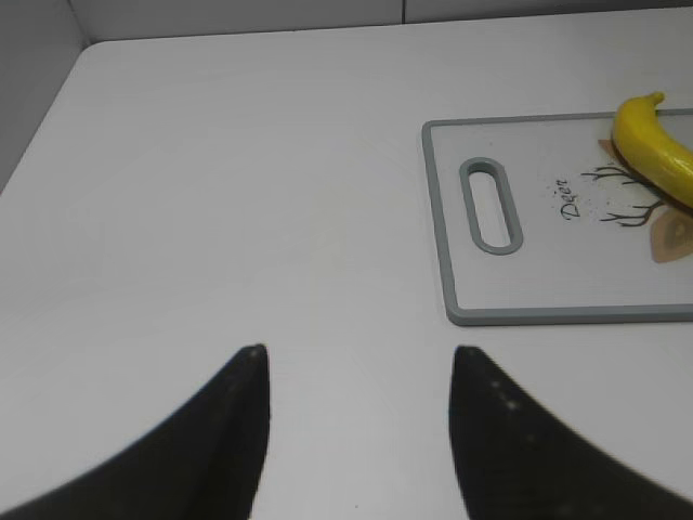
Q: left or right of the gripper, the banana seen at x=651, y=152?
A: Right.
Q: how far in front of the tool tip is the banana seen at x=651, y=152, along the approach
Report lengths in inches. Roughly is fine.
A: 13 in.
